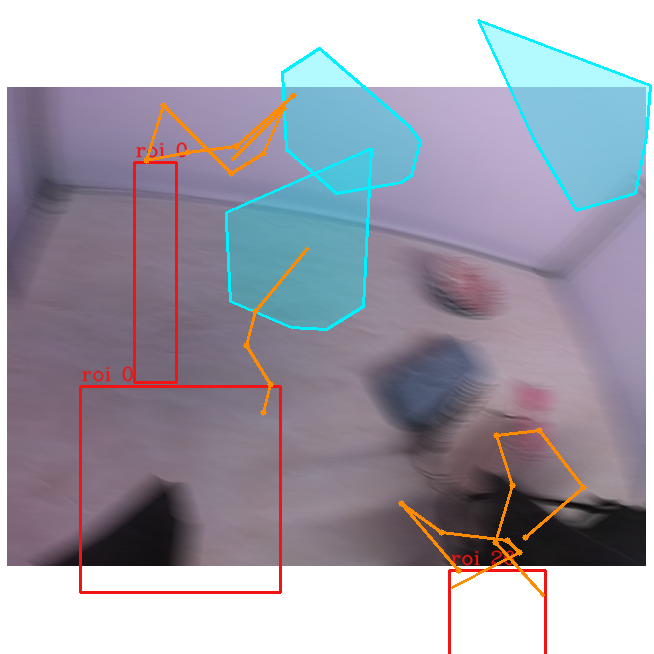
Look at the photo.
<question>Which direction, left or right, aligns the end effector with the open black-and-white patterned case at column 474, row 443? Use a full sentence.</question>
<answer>The lateral correction needed for the open black-and-white patterned case at column 474, row 443 is to the right.</answer>
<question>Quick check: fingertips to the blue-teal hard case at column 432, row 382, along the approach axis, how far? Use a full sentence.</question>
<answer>The forward distance from the fingertips along the gripper's pointing direction to the blue-teal hard case at column 432, row 382 is 279 millimeters.</answer>
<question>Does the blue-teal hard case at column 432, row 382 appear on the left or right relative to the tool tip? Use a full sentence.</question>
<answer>To reach the blue-teal hard case at column 432, row 382, the hand has to go right.</answer>
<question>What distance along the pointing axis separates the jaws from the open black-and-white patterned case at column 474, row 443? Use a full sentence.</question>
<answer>The forward offset of the open black-and-white patterned case at column 474, row 443 from the gripper's fingertips along the approach axis is 246 millimeters.</answer>
